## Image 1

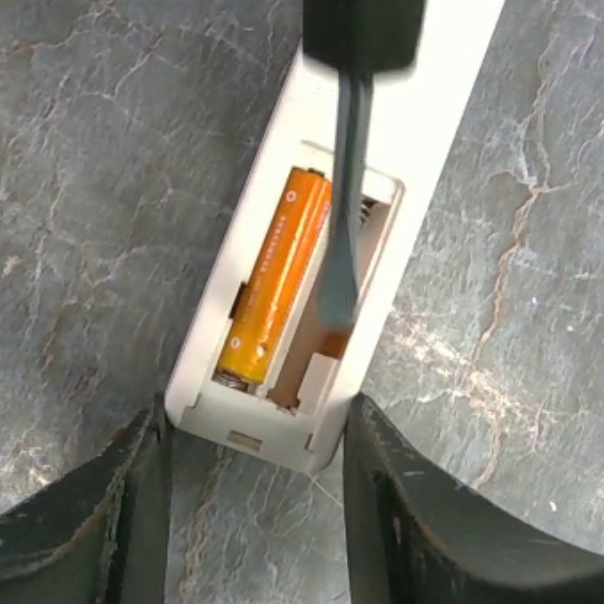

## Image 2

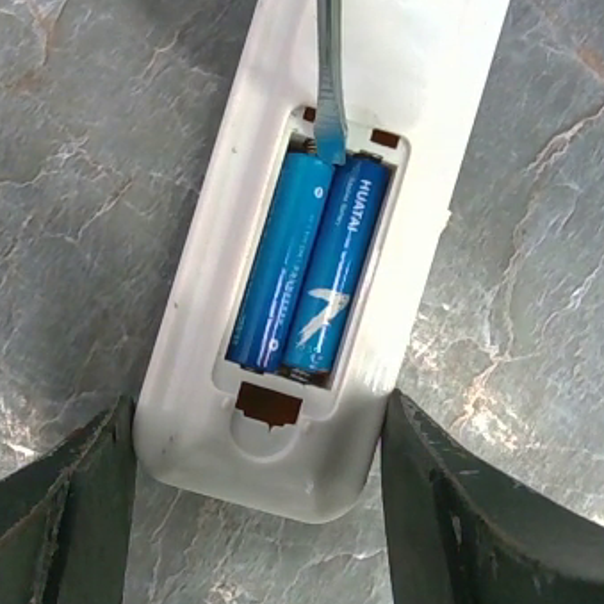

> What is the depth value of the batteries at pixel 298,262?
About 5 in from the camera.
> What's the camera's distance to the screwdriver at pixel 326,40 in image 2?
5 in, roughly.
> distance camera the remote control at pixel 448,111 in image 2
Close to 5 in.
